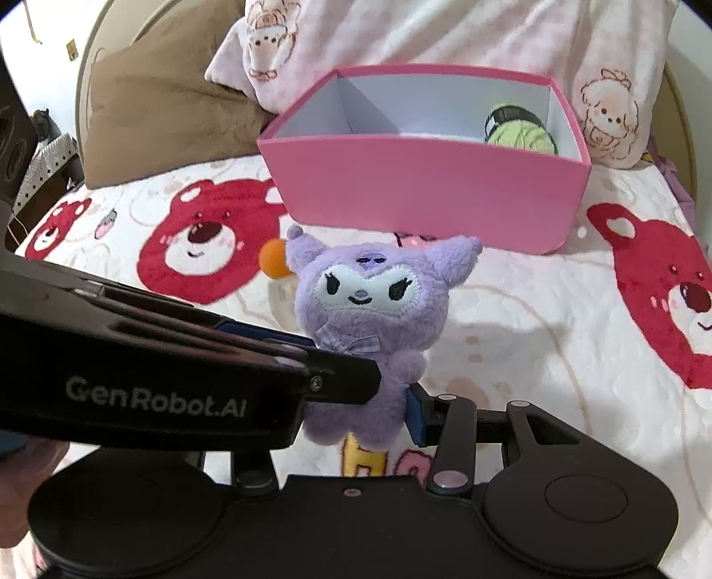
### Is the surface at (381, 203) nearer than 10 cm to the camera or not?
Nope.

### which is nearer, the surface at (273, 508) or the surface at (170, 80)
The surface at (273, 508).

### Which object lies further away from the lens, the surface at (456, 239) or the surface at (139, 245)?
The surface at (139, 245).

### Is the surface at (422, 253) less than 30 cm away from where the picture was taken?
Yep.

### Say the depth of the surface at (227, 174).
45.3 cm.

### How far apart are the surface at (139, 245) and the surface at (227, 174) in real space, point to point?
17.3 cm.

